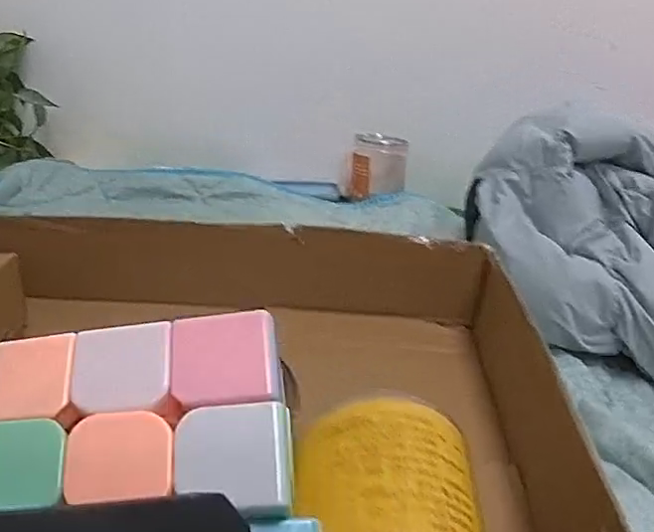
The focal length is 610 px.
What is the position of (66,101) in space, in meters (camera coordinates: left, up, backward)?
(0.434, 0.302, -0.980)

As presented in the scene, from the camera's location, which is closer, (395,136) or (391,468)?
(391,468)

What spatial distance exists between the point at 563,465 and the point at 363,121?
78.2 cm

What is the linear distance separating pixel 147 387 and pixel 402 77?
3.096 ft

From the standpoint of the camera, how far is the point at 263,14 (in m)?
0.937

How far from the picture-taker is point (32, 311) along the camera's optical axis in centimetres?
48.3

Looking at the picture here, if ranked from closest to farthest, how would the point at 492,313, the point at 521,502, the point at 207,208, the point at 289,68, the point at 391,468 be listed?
the point at 391,468 < the point at 521,502 < the point at 492,313 < the point at 207,208 < the point at 289,68

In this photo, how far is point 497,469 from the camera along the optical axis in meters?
0.348

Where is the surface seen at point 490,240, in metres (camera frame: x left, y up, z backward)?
(-0.159, 0.029, -0.580)

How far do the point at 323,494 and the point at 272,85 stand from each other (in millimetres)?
850

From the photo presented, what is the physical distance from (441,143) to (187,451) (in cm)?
96.6

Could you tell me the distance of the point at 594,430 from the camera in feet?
1.316

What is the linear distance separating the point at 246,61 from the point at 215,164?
0.186m

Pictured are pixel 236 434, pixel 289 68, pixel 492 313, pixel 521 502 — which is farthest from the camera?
pixel 289 68

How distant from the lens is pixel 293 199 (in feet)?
2.963

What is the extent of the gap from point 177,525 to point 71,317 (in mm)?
455

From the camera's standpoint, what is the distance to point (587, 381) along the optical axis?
0.482 m

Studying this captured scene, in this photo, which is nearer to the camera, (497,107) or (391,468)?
(391,468)

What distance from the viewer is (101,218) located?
485mm

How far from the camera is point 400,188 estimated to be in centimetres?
95.8

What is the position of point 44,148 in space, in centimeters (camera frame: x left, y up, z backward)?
(48.4, 22.4, -99.4)

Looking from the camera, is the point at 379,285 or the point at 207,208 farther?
the point at 207,208

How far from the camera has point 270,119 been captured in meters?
0.995
